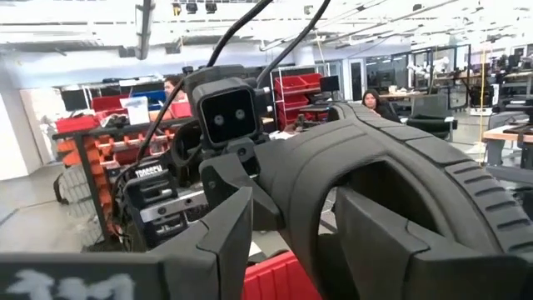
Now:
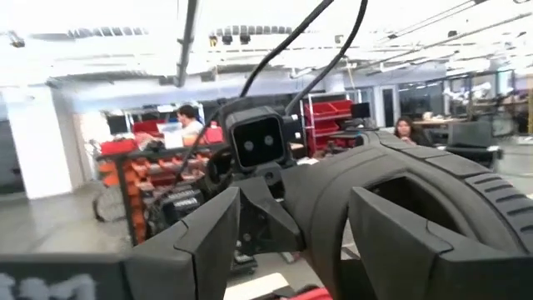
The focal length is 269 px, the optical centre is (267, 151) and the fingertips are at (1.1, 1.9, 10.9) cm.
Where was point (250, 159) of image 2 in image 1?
[221, 134]
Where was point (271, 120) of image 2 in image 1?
[243, 92]
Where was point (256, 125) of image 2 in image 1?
[226, 98]
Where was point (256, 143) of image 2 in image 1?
[226, 117]
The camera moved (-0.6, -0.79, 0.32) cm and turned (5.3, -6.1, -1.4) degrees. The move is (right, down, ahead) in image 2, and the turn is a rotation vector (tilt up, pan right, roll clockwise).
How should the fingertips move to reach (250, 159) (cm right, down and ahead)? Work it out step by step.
In image 1: (221, 134)
Lens distortion: small
Corrected for the turn = (221, 134) rotated by (-5.3, 6.1, 1.4) degrees = (250, 158)
Disparity in y = 158 − 159 = -1 px, too small to triangulate
Depth ≈ 21.0 cm
Right of the camera = (x − centre x) × depth ÷ focal length = (250 − 267) × 21.0 ÷ 269 = -1.3 cm
Down from the camera = (y − centre y) × depth ÷ focal length = (159 − 151) × 21.0 ÷ 269 = 0.6 cm
From the fingertips = (right, down, depth) − fingertips = (-1.3, 0.6, 21.0) − (1.1, 1.9, 10.9) = (-2.4, -1.3, 10.1) cm
Between the fingers? no
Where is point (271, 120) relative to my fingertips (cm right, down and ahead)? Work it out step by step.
In image 1: (243, 92)
Lens distortion: small
Corrected for the turn = (243, 92) rotated by (-5.3, 6.1, 1.4) degrees = (273, 118)
Disparity in x = 273 − 271 = 2 px, too small to triangulate
Depth ≈ 20.9 cm
Right of the camera = (x − centre x) × depth ÷ focal length = (271 − 267) × 20.9 ÷ 269 = 0.3 cm
Down from the camera = (y − centre y) × depth ÷ focal length = (120 − 151) × 20.9 ÷ 269 = -2.4 cm
From the fingertips = (right, down, depth) − fingertips = (0.3, -2.4, 20.9) − (1.1, 1.9, 10.9) = (-0.8, -4.3, 10.0) cm
Between the fingers? no
